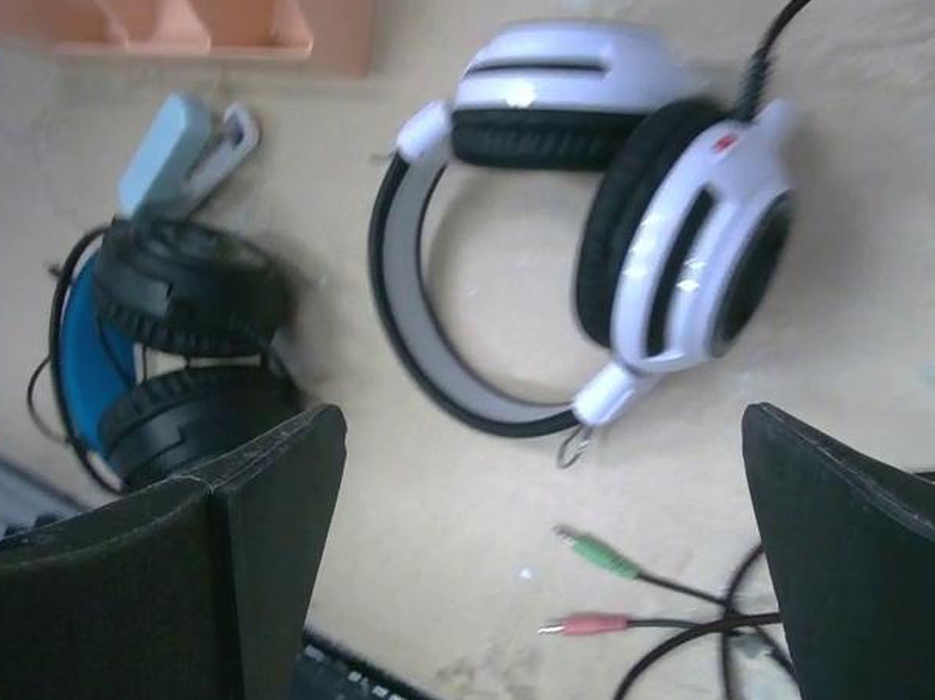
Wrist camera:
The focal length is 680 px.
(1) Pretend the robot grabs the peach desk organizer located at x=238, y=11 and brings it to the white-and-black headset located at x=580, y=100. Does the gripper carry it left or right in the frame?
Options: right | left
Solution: right
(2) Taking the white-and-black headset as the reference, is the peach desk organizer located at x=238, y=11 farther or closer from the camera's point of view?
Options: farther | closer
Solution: farther
